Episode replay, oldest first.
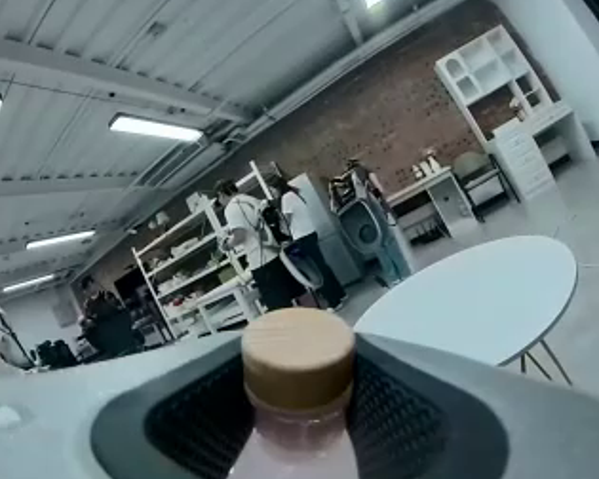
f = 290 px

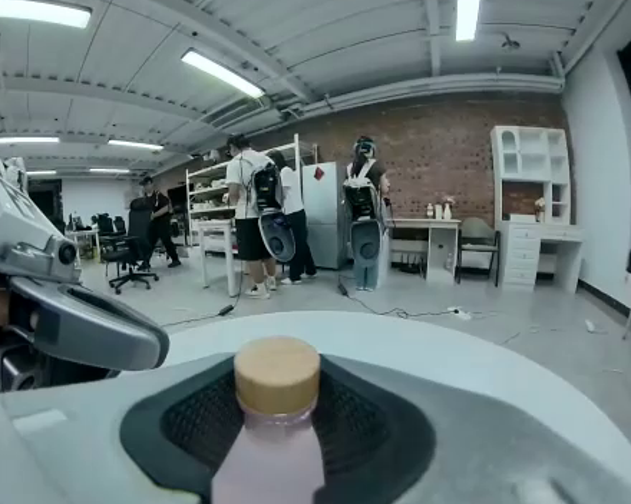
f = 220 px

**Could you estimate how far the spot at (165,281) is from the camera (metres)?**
2.58 metres

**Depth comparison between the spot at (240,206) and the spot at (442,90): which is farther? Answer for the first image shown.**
the spot at (442,90)

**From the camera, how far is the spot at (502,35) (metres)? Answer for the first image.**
2.55 metres

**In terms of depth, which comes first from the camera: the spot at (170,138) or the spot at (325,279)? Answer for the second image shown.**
the spot at (325,279)

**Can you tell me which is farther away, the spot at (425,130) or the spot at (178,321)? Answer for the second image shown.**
the spot at (425,130)

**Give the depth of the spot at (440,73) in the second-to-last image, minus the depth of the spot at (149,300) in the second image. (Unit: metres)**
1.09 metres

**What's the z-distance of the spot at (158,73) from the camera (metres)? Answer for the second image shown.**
1.96 metres

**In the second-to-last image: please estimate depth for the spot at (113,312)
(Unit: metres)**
2.79 metres

